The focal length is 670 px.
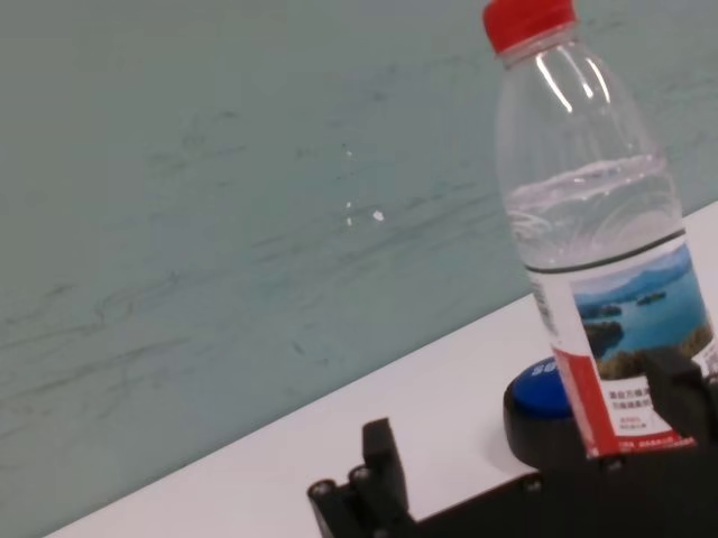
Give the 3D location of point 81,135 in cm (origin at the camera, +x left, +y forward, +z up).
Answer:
(20.3, 48.2, 10.4)

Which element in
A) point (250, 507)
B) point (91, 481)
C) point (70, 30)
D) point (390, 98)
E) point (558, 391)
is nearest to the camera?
point (558, 391)

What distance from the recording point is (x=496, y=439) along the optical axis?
0.404 meters

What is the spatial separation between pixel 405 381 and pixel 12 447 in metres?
0.290

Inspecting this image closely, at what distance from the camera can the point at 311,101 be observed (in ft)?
1.777

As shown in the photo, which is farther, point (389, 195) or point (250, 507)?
point (389, 195)

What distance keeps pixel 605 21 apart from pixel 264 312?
1.369ft

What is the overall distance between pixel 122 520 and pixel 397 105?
1.258 feet

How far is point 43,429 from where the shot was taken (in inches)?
19.35

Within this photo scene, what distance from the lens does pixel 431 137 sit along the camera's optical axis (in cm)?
58.4

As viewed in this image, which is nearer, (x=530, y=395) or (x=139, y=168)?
(x=530, y=395)

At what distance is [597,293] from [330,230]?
334 mm

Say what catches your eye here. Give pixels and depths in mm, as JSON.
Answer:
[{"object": "button", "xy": [541, 407], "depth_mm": 352}, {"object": "bottle", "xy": [595, 219], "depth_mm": 242}]

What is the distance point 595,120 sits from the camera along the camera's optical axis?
24.2cm

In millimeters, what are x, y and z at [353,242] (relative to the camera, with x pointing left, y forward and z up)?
(11, 566, 33)

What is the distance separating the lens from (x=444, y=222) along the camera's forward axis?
0.596 m

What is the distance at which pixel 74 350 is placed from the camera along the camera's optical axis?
49.4cm

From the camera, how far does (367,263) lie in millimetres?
573
